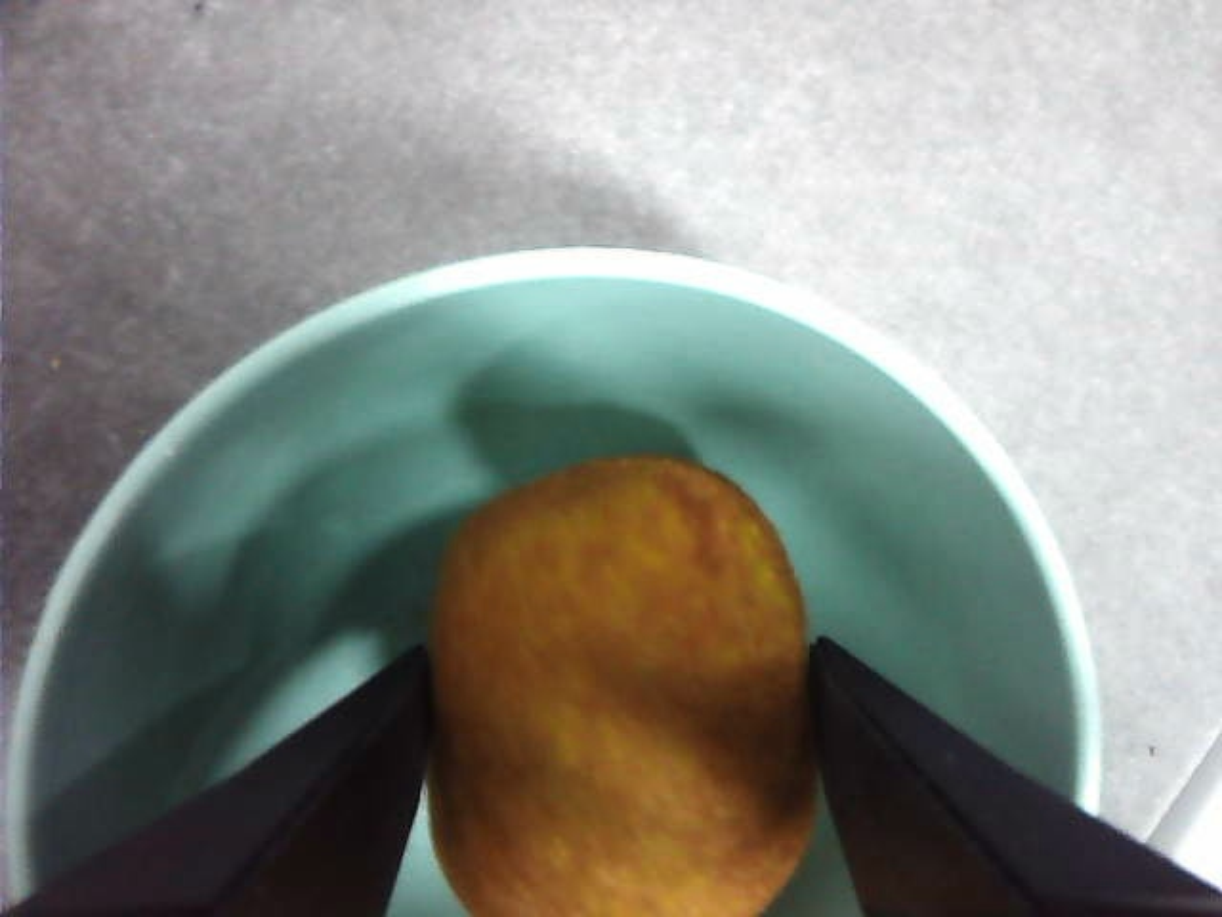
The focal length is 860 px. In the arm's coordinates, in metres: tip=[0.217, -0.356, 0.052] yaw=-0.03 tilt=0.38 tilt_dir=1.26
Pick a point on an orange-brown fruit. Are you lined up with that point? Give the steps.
Orange-brown fruit: at (621, 669)
Where the gripper would land: (632, 668)
Offset right in the picture ≈ -0.004 m
Offset up in the picture ≈ 0.005 m
Picture right, in the arm's axes = (cos(yaw), sin(yaw)) = (cos(-0.03), sin(-0.03)) = (1.000, -0.030)
Picture up, in the arm's axes = (-sin(yaw), cos(yaw)) = (0.030, 1.000)
Move = offset right · picture right + offset up · picture up = -0.004 · (1.000, -0.030) + 0.005 · (0.030, 1.000) = (-0.004, 0.005) m
Goal = tip + move = (0.217, -0.356) + (-0.004, 0.005) = (0.213, -0.351) m
Length of the move = √((-0.004)² + 0.005²) = 0.006 m
Lined up (within 0.02 m)? 0.006 < 0.02, so yes
